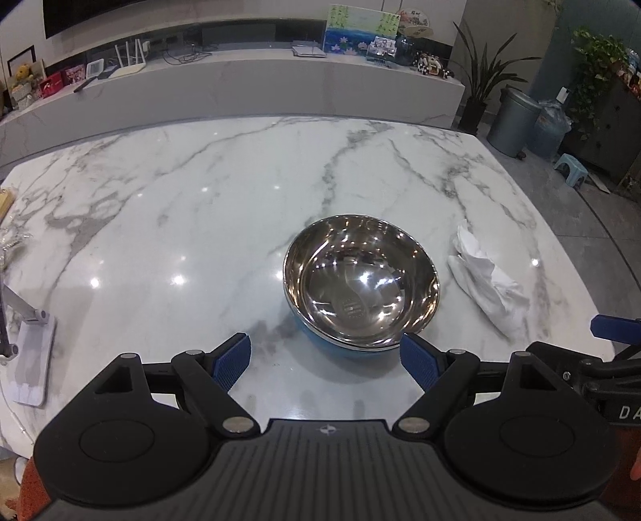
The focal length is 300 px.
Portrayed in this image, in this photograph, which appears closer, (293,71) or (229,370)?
(229,370)

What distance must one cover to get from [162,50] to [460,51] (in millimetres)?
1691

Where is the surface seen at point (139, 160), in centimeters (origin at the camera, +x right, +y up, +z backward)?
(-30.9, 17.7, -40.0)

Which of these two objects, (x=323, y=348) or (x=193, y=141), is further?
(x=193, y=141)

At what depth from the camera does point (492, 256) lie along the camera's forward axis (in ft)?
1.193

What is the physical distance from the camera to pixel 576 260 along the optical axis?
1.004 m

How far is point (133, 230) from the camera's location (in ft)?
1.025

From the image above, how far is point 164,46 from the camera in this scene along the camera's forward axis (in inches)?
41.87

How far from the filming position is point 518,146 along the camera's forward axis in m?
1.425

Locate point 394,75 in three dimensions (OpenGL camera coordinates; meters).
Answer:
(0.336, 0.951, -1.229)

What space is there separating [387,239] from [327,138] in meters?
0.301

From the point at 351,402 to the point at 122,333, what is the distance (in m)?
0.225

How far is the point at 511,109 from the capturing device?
1.286 m

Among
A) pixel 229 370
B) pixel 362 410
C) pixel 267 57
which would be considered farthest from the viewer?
pixel 267 57

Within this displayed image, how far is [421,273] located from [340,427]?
0.203 meters

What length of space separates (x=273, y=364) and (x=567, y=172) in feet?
7.539

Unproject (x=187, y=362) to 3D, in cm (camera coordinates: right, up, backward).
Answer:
(-4.6, -3.1, -8.9)

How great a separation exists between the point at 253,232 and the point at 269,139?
214mm

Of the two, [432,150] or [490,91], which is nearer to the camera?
[432,150]

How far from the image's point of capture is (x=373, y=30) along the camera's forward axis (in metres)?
1.186

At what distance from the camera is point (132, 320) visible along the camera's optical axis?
0.247 meters

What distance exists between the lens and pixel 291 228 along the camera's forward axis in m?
0.344

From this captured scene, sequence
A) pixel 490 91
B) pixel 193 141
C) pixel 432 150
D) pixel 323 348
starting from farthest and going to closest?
pixel 490 91
pixel 432 150
pixel 193 141
pixel 323 348
